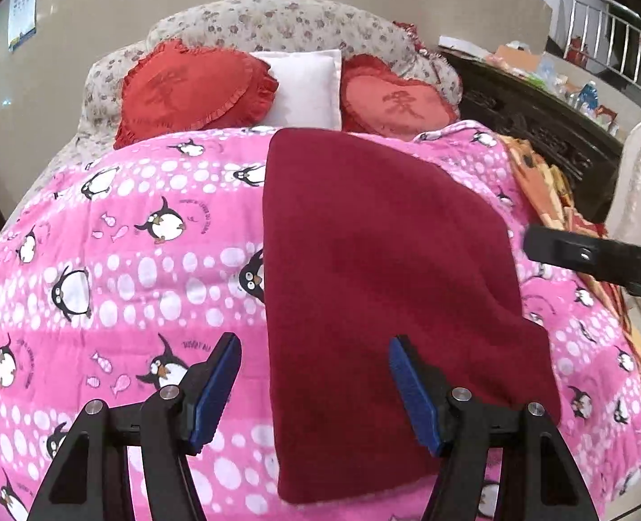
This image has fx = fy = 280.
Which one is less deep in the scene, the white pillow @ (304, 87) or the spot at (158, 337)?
the spot at (158, 337)
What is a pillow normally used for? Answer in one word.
Sleeping
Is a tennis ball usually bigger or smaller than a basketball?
A tennis ball is much smaller than a basketball.
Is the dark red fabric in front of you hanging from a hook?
No, it is lying flat on the bedding.
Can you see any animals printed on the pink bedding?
Yes, there are penguins.
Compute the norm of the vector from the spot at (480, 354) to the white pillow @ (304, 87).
69.5 centimeters
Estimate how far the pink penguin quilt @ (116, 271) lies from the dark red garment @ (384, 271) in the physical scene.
21.6 centimeters
